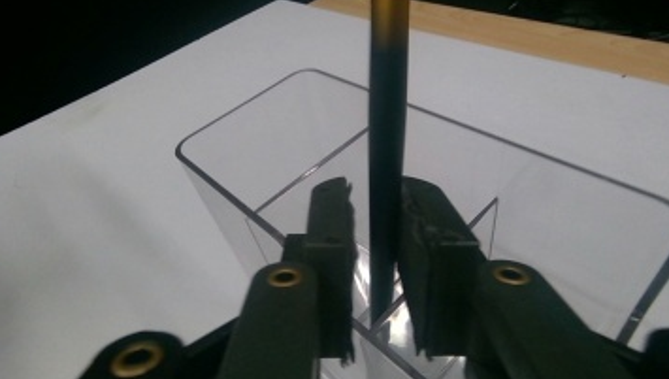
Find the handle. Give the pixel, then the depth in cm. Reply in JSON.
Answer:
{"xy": [389, 102], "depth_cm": 7.3}

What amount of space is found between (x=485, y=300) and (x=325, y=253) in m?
0.03

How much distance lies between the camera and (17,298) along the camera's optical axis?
23.5cm

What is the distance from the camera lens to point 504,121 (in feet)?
0.90

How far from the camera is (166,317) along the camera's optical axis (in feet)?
0.69

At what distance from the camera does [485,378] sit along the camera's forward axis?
6.6cm

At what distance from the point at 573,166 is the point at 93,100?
436 millimetres

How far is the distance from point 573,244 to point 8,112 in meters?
0.79

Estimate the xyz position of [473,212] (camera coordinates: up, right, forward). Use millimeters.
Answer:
(-7, 44, 130)

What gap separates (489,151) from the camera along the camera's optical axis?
0.12m

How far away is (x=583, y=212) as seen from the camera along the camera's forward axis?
103mm

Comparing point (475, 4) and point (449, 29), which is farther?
point (475, 4)

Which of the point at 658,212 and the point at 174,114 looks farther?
the point at 174,114

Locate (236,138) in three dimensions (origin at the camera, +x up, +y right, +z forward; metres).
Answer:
(0.018, -0.035, 0.147)

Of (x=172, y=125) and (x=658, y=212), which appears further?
(x=172, y=125)

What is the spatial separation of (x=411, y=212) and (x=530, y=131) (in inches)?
8.53

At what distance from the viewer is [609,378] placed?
46 mm

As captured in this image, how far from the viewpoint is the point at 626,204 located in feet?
0.30

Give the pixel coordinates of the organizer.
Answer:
(221, 174)
